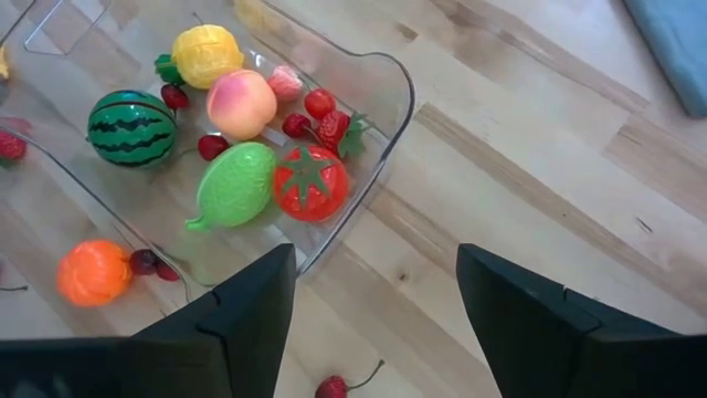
<question>For my lab report, what is the width of the green fruit located at (x=234, y=194) in inches? Digits only.</question>
<answer>1.9</answer>
<question>Checking: how far is the green fruit located at (x=234, y=194) from my camera right now in inches? Digits only.</question>
<answer>10.1</answer>
<question>how far away is the red toy fruit located at (x=320, y=103) from the striped melon located at (x=130, y=121)
Answer in inches. Digits only.</question>
<answer>5.6</answer>
<question>Tell me the width of the tomato located at (x=310, y=171) in the real world. Answer in inches. Digits only.</question>
<answer>2.0</answer>
<question>Not the pixel distance, the real one: how far is the tomato located at (x=310, y=171) from the green fruit located at (x=234, y=194) in inches? Digits only.</question>
<answer>2.3</answer>
